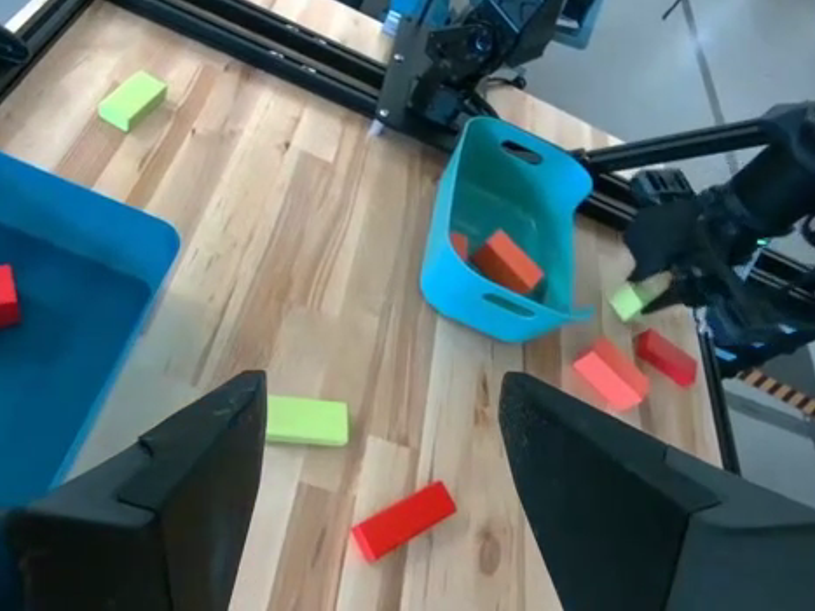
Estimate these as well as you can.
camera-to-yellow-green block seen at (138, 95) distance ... 49.8 cm
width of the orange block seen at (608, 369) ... 4.0 cm
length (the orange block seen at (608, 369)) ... 6.3 cm
